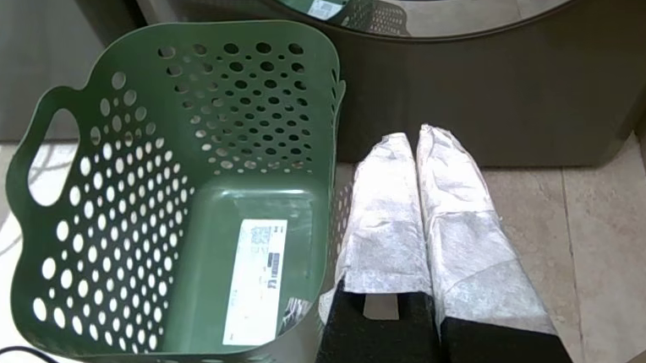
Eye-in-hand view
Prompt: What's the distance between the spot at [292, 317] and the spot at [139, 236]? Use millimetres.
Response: 229

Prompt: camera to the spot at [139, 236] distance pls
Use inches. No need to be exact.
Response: 28

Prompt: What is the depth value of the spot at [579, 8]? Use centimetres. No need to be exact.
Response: 56

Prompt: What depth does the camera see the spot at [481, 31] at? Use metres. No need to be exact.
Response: 0.59

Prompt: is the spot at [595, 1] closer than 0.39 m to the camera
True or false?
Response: False.

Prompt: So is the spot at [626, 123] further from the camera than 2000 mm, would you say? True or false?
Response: False.

